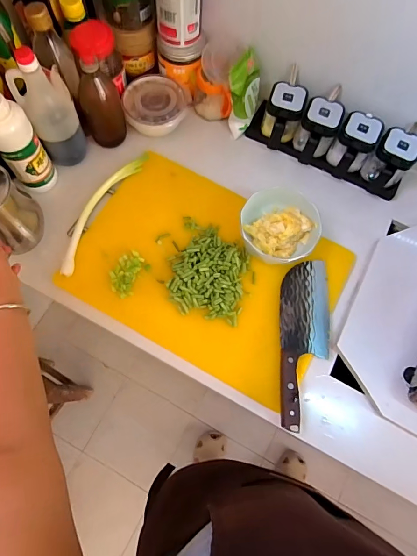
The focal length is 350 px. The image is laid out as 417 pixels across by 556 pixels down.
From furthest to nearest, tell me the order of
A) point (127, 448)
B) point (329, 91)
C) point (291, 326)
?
1. point (127, 448)
2. point (329, 91)
3. point (291, 326)

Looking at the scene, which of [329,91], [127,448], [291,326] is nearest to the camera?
[291,326]

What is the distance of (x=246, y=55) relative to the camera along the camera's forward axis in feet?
2.14

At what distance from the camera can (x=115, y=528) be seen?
115.7 centimetres

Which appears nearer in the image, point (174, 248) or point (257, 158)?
point (174, 248)

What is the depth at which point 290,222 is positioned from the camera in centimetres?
64.0

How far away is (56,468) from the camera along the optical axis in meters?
0.36

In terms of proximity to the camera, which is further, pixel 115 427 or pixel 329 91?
pixel 115 427

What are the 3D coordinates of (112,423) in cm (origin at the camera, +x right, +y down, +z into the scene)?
(-35.8, 54.2, 128.8)

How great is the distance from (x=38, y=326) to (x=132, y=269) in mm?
914

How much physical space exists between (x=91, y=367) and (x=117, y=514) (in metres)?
0.50

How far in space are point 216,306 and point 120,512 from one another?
1.00 meters

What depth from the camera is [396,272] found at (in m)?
0.68

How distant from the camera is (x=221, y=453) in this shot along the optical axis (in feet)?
4.15

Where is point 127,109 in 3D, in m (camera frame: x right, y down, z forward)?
(-0.162, -0.336, 0.697)

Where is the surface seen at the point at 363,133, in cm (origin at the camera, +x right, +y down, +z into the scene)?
(29.0, -27.1, 67.4)

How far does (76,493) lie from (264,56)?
4.526 feet

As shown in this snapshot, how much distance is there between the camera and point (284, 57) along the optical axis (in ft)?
2.26

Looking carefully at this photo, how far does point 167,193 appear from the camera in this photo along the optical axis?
0.70m

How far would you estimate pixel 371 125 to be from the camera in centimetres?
68.4

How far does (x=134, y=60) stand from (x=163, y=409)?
112.7 cm

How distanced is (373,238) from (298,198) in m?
0.18

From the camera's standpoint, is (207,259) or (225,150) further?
(225,150)
